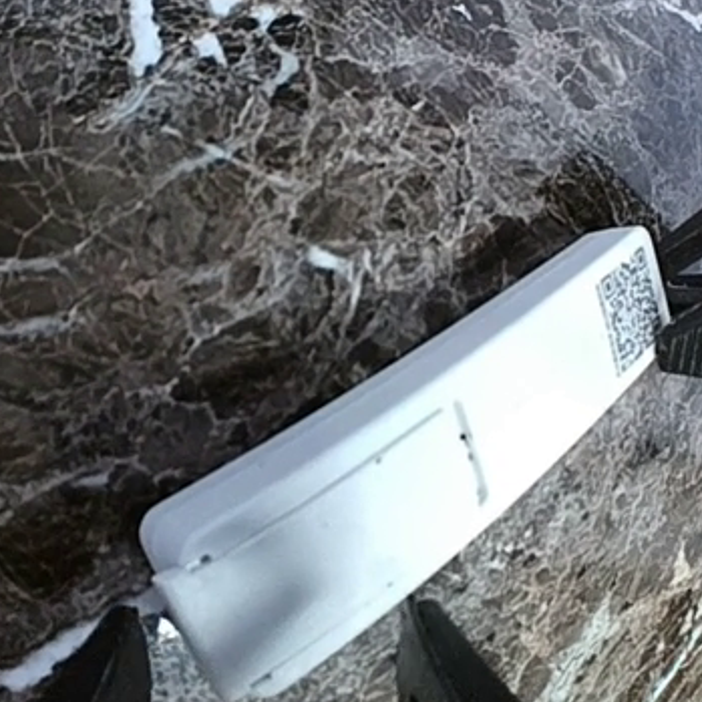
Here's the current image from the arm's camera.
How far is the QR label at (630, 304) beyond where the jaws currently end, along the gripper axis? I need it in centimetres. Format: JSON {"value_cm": 7.7}
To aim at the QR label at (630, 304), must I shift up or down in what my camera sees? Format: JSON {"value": "up"}
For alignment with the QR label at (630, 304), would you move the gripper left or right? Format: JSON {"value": "right"}
